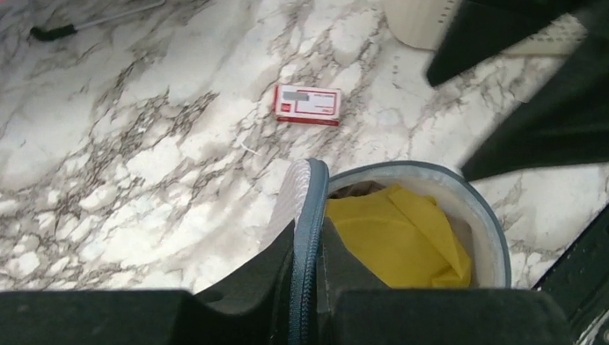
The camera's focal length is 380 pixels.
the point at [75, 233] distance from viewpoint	39.8 cm
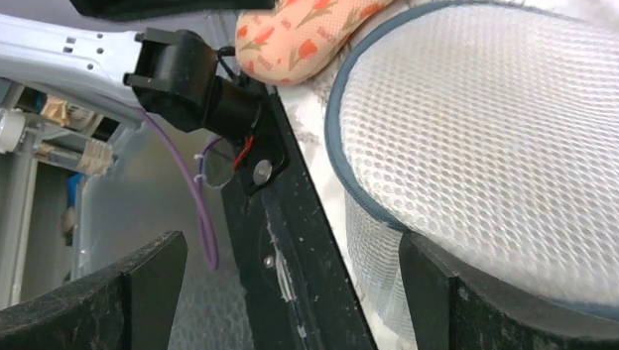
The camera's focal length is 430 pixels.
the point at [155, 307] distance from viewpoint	11.7 cm
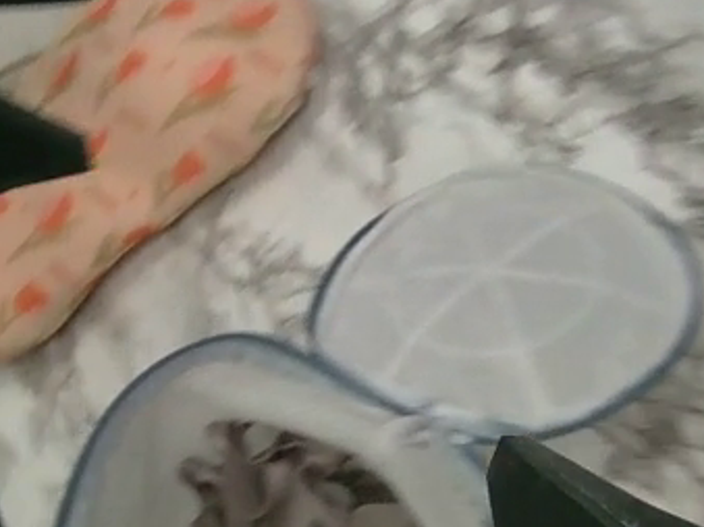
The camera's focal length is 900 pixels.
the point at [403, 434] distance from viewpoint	31.5 cm
